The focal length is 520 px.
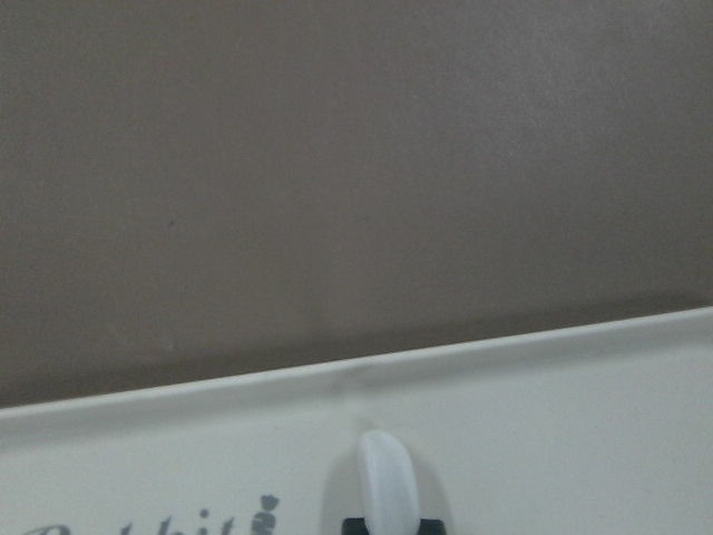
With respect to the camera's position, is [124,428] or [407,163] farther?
[407,163]

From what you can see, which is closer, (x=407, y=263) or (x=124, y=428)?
(x=124, y=428)

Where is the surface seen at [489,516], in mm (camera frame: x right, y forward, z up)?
(43, 167, -79)

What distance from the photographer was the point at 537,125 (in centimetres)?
20.3

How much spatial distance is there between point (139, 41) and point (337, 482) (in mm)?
172

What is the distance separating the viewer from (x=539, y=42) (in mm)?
211

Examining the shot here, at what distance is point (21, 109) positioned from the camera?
182mm

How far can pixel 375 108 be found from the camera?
7.74 inches

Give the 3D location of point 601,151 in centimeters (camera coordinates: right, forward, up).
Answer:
(9.6, 20.3, 4.7)

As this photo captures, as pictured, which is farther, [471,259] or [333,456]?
[471,259]

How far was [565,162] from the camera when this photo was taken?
0.20 m

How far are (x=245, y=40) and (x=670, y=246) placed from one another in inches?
7.07

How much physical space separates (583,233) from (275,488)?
14.1cm

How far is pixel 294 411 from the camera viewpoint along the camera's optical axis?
16.7 cm

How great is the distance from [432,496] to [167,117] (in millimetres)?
159

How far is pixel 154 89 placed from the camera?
0.619 feet

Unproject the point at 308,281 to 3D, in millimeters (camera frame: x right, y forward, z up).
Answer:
(-17, 179, -4)

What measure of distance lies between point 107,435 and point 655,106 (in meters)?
0.24

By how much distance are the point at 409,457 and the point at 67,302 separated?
0.400 feet

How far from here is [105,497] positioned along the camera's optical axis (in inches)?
6.15

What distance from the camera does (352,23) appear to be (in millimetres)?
204
